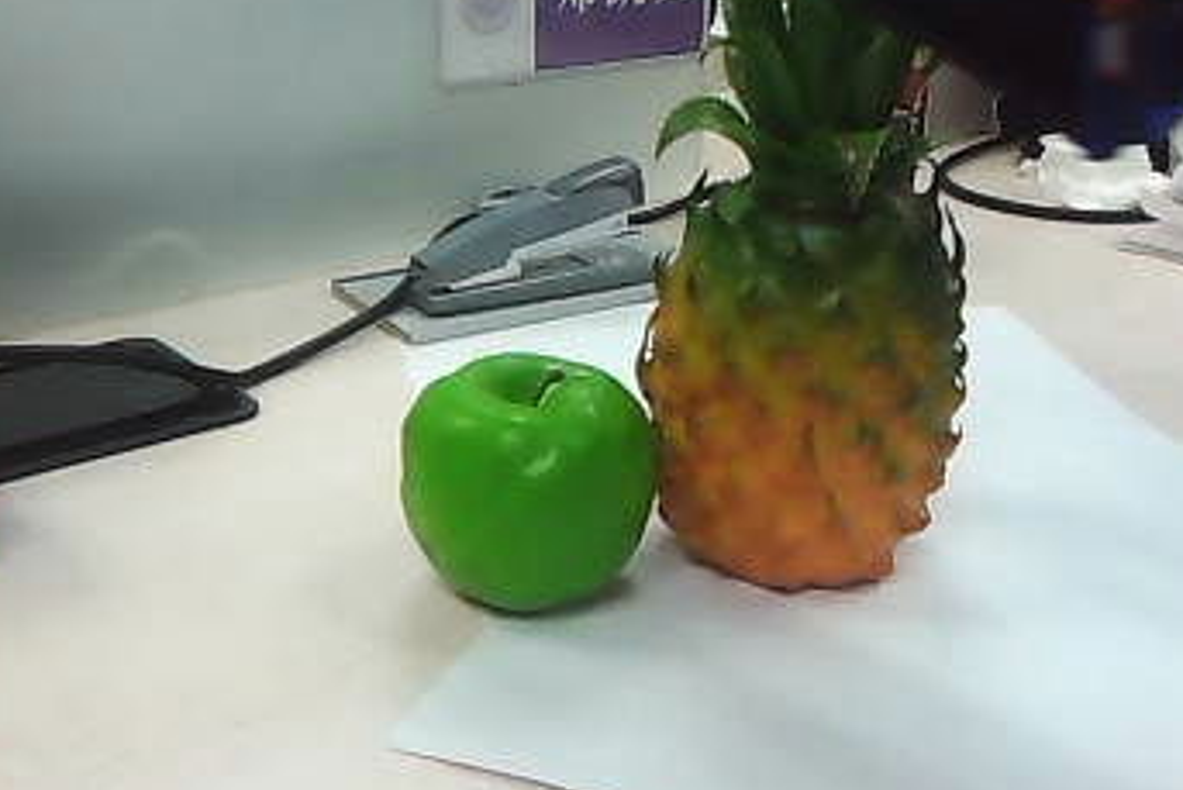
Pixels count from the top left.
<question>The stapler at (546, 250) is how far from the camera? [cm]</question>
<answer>~74.1cm.</answer>
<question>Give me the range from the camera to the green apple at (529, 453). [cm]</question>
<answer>~45.0cm.</answer>
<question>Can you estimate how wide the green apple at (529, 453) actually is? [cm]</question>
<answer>~7.6cm.</answer>
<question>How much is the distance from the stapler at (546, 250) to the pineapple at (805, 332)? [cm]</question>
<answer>~30.8cm.</answer>
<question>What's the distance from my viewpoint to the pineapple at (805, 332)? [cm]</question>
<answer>~44.9cm.</answer>
